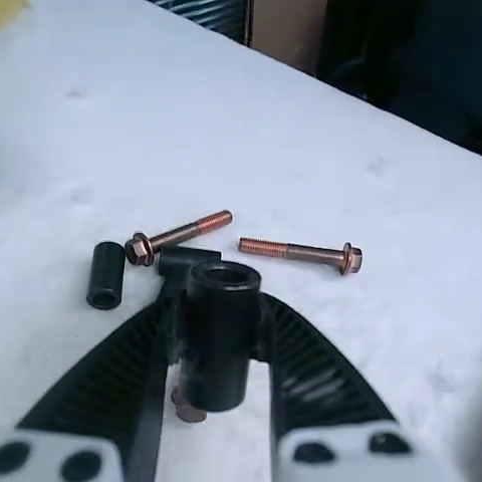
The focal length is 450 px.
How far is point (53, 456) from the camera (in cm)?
7.1
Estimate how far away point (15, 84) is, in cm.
34.3
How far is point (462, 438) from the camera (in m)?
0.20
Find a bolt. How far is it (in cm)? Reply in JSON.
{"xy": [346, 258], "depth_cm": 24.9}
